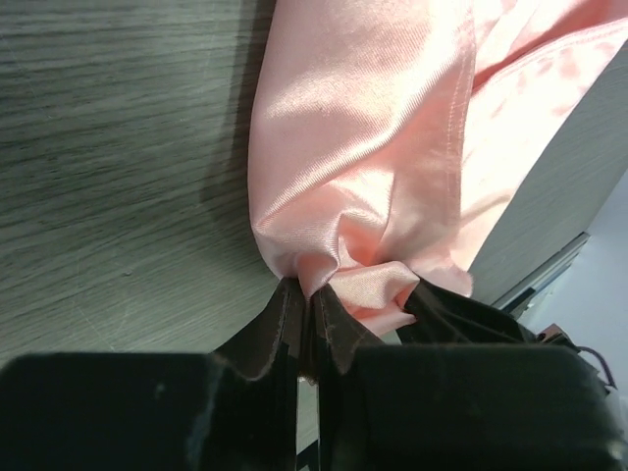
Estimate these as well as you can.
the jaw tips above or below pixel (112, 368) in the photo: above
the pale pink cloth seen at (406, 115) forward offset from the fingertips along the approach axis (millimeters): 52
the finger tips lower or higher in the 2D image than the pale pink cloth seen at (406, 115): lower
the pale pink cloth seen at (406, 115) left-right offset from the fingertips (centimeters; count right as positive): +4.0
